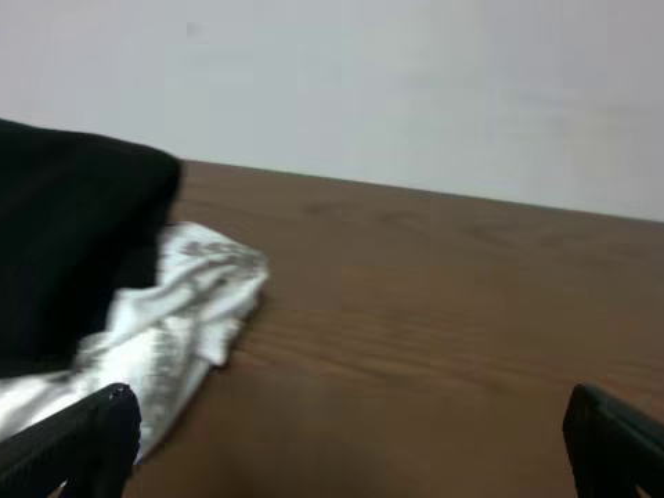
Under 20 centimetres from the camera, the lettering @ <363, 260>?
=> not found
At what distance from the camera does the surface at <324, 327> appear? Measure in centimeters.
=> roughly 36.4 centimetres
